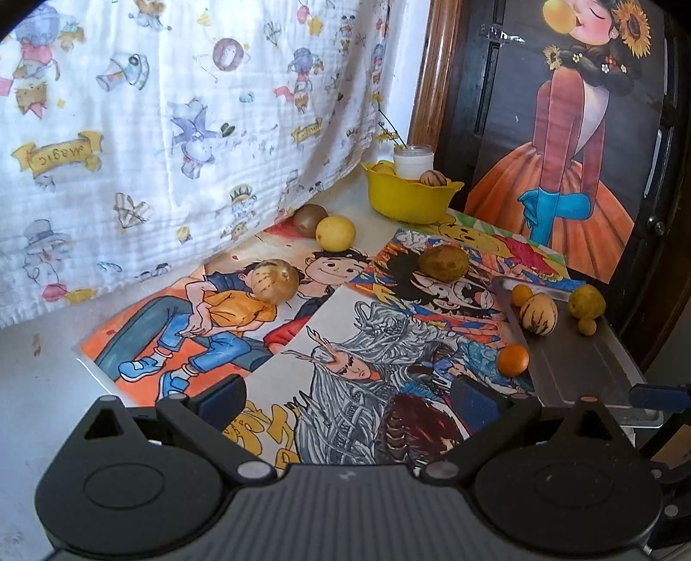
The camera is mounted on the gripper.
Q1. how far away is the spot at (85, 221) from the camera in this shot
A1. Estimated at 171 millimetres.

Q2. Measure the straight-line distance from the spot at (575, 218) to the spot at (390, 184).
A2. Estimated: 690 millimetres.

Q3. Could you estimate how far the spot at (339, 39) is from the camera?
A3. The depth is 328 millimetres.

Q4. Is the camera closer to the spot at (390, 184) than to the spot at (474, 135)?
A4. Yes

